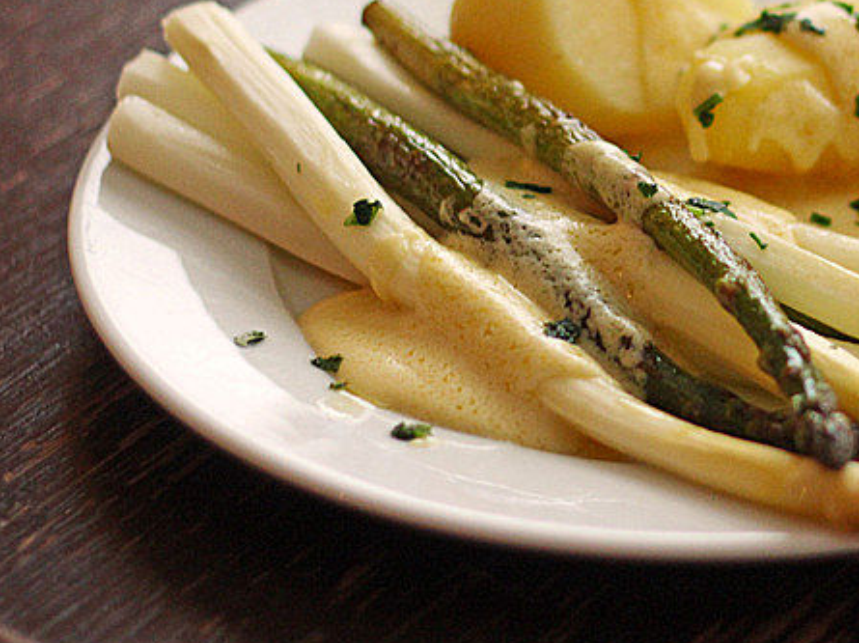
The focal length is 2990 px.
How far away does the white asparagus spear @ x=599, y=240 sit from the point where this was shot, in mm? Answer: about 580 millimetres
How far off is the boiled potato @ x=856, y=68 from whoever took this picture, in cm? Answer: about 62.1 centimetres
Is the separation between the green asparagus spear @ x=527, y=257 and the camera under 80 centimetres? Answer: yes
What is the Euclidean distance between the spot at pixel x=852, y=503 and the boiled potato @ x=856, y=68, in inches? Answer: about 5.2 inches
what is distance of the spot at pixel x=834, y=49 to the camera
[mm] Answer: about 622 millimetres
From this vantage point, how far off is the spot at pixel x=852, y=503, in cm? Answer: about 51.1 centimetres
